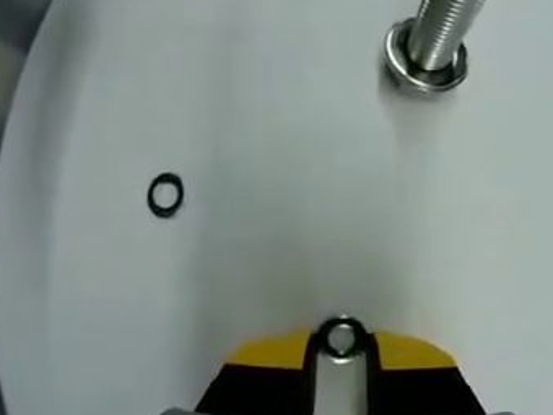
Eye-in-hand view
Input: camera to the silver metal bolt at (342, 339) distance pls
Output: I'd estimate 12.2cm.
